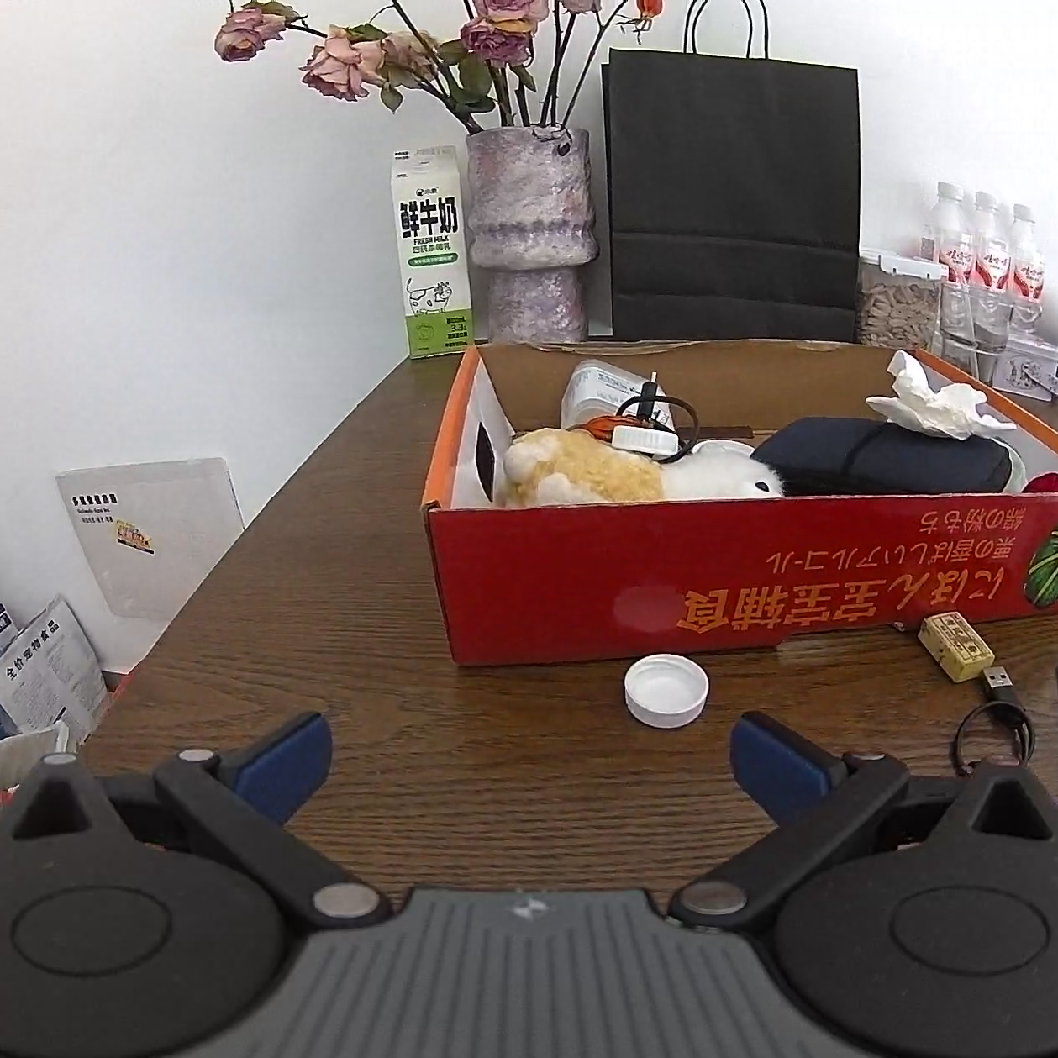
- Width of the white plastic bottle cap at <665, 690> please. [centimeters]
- I'd say 3.1 centimeters.
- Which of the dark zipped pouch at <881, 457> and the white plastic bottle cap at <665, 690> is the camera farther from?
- My answer is the dark zipped pouch.
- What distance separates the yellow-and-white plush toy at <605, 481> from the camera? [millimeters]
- 249 millimeters or so.
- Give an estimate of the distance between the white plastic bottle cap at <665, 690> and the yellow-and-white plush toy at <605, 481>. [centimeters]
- About 8.6 centimeters, straight-line.
